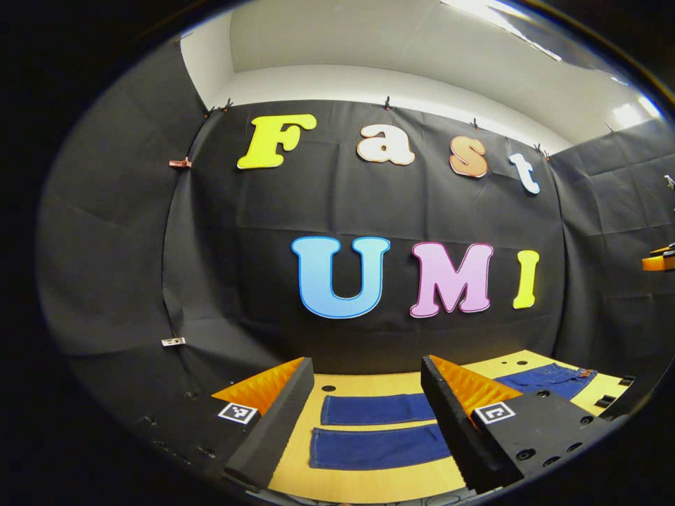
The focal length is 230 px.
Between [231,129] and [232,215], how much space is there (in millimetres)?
476

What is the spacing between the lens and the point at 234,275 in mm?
748

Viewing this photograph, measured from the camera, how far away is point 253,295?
2.443 feet

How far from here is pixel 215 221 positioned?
751mm

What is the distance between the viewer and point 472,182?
74.8 cm

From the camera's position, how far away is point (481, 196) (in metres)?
0.741

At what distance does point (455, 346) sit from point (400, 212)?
0.627m

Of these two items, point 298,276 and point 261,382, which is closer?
point 261,382

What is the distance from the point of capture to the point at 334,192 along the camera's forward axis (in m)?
0.758

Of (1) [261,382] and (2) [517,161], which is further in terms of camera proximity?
(2) [517,161]

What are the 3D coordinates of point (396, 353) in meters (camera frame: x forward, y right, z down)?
(0.731, 0.208, 0.420)

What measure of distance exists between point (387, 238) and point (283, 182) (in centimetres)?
43.9

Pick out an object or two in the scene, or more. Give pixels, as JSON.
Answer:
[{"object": "yellow table", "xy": [370, 478]}, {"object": "jeans", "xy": [377, 449]}]

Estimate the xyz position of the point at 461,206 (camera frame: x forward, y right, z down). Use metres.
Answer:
(0.737, 0.461, -0.202)

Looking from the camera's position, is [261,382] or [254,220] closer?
[261,382]

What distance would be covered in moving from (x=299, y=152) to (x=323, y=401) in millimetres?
991

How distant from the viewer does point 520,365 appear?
0.584 m

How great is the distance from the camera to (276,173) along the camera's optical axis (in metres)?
0.766
